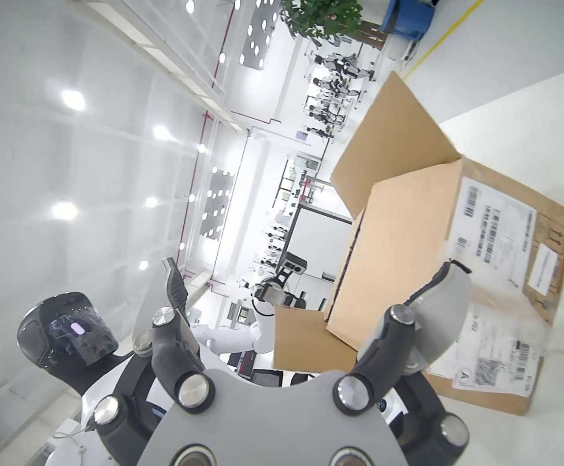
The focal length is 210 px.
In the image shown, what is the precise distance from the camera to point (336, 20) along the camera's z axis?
2.369 metres

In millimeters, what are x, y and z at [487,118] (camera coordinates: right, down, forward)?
(440, -250, 422)

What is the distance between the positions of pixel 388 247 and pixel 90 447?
0.537 metres

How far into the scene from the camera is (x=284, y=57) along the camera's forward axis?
4911mm

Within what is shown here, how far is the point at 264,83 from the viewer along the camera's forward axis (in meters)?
5.205

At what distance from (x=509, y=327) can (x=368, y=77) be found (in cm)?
497.5

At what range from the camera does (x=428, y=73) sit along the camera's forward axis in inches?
77.28

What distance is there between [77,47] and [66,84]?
50.6 centimetres

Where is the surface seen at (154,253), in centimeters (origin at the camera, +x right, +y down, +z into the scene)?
(-287.6, 42.9, 505.2)

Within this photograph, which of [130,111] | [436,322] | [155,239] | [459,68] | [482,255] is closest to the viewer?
[436,322]

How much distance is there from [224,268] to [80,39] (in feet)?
17.689

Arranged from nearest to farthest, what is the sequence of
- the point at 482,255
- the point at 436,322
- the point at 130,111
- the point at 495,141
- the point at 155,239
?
the point at 436,322, the point at 482,255, the point at 495,141, the point at 130,111, the point at 155,239

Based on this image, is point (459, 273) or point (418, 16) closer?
point (459, 273)

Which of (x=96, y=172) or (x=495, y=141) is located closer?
(x=495, y=141)

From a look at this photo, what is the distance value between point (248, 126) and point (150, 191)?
2950 mm

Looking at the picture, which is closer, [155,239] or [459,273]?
[459,273]

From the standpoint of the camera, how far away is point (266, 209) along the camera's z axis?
598.4cm

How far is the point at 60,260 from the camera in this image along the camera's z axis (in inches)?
126.08

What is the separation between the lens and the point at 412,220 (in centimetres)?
25.9

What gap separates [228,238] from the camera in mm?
6227

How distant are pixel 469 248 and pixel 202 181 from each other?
20.222ft

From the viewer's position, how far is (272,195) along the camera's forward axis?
5.901 metres

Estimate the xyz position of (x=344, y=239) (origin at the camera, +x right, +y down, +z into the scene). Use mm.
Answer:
(344, 24, 1126)
